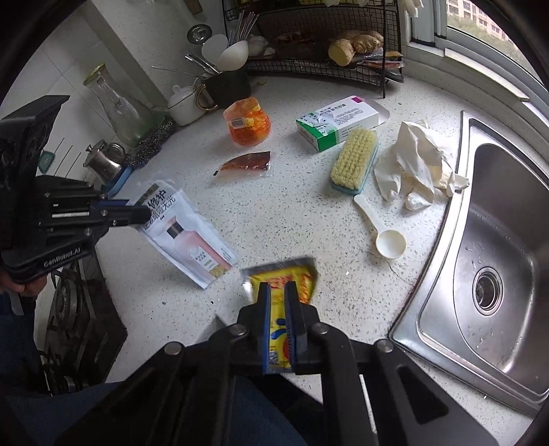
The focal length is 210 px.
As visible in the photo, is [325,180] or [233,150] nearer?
[325,180]

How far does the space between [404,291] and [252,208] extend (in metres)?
0.206

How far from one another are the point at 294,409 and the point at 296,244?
18.1cm

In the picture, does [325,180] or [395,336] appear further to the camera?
[325,180]

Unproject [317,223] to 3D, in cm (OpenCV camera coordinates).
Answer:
(4.6, -1.2, 23.6)

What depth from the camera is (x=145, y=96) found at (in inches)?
13.81

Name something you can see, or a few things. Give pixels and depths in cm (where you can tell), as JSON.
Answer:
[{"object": "yellow instant yeast pouch", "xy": [283, 278]}, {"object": "white sachet", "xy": [192, 237], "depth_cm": 19.9}]

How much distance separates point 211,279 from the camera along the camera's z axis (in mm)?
238

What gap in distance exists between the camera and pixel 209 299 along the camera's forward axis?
23.7cm

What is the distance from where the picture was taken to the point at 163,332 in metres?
0.237

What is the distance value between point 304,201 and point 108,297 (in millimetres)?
386

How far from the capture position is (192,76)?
1.121 feet

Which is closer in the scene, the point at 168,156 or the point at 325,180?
the point at 325,180

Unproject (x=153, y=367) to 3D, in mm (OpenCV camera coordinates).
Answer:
(-39, 42, 48)

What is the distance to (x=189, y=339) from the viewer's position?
0.223m

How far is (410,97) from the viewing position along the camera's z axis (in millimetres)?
281

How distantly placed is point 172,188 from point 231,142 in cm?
22.2

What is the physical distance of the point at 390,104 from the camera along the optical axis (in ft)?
0.934
